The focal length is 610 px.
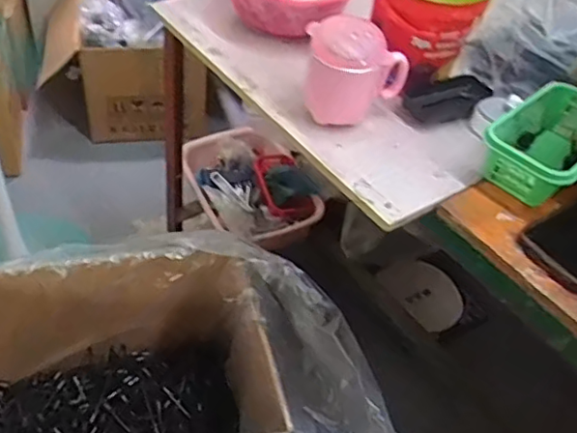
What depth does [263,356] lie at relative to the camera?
0.806 meters

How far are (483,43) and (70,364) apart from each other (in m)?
0.792

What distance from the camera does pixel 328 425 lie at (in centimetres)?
83.2

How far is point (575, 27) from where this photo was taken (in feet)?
2.282

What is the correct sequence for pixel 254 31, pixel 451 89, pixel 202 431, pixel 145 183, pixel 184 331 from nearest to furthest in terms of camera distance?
pixel 451 89
pixel 254 31
pixel 202 431
pixel 184 331
pixel 145 183

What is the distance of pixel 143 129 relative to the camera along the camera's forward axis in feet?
5.791

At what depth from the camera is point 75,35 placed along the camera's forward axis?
1665mm

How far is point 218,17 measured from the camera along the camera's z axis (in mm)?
867

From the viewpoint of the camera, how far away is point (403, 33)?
70.3 centimetres

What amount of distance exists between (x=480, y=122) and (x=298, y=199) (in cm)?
63.1

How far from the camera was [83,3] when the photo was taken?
67.54 inches

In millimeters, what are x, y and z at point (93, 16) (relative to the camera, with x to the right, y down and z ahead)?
(-566, -579, 1711)

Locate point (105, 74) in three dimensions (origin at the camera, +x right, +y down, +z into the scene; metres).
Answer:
(-0.508, -0.394, 1.647)

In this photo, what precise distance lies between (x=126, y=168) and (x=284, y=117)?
38.16 inches

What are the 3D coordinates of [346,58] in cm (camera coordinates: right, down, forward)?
(6.1, -16.7, 64.5)

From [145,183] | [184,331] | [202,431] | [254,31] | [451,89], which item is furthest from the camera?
[145,183]

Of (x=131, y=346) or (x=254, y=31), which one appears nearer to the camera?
(x=254, y=31)

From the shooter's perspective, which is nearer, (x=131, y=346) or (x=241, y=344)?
(x=241, y=344)

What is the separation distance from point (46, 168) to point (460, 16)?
1.239 meters

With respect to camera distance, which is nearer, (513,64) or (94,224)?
(513,64)

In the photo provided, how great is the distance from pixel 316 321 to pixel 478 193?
0.995 ft

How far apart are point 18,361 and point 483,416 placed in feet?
2.599

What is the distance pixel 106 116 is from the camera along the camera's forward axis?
1.719 meters
